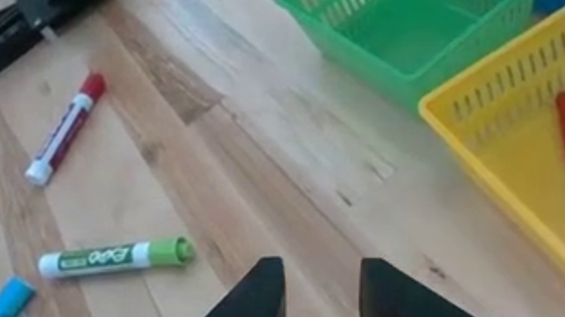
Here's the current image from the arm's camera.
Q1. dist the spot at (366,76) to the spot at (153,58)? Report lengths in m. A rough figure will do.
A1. Just about 0.24 m.

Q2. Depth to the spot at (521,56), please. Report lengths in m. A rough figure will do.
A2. The depth is 0.32 m.

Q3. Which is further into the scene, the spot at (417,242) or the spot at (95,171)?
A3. The spot at (95,171) is farther.

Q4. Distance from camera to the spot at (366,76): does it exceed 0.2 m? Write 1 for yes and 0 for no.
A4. 1

